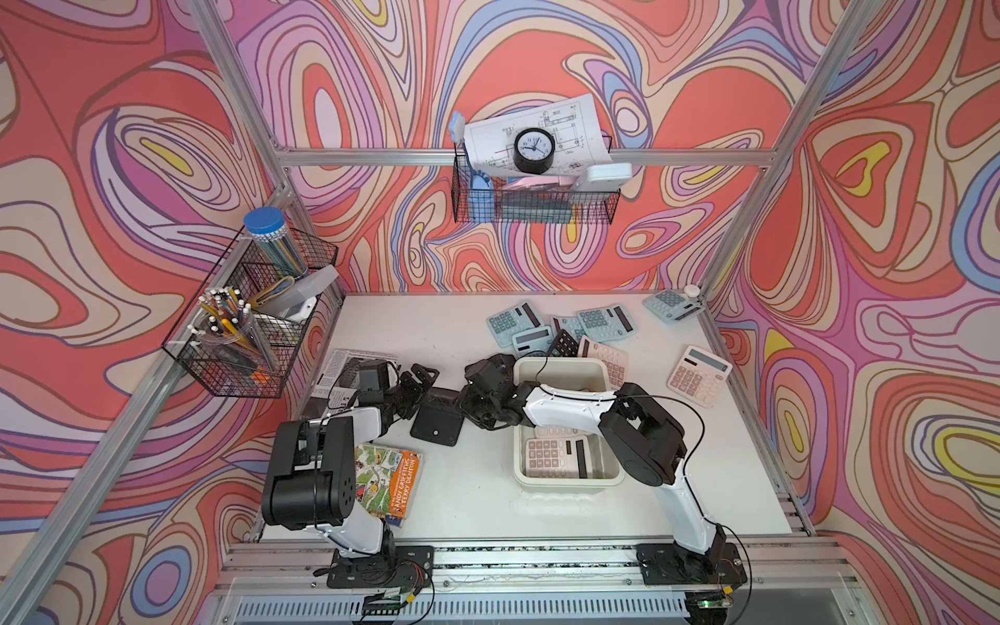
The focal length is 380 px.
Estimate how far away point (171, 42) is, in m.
0.63
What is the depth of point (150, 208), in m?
0.60
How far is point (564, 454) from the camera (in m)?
0.87
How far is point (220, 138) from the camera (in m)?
0.75
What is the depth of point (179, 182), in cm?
65.3
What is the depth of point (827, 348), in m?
0.79
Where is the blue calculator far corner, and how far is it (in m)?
(669, 305), 1.170 m
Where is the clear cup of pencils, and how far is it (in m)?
(224, 320), 0.570 m
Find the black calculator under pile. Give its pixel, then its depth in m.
(566, 344), 1.024 m
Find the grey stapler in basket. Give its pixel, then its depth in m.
(298, 302), 0.733 m
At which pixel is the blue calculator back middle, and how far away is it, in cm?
(600, 323), 111.4 cm
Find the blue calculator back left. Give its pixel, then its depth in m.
(505, 324), 1.131 m
